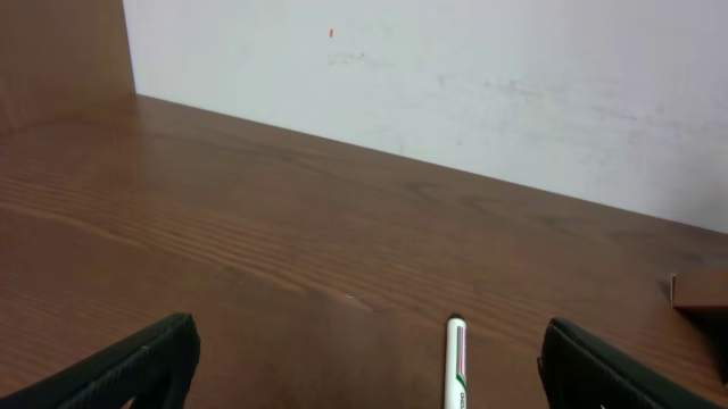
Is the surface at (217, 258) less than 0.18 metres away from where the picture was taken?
No
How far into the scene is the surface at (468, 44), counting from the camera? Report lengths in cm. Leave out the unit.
52.4
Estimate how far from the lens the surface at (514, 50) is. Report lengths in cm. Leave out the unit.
51.5
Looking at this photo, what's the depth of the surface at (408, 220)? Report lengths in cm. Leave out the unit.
45.8
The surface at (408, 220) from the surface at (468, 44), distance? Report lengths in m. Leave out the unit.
0.273
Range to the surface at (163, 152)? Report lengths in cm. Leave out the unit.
50.1
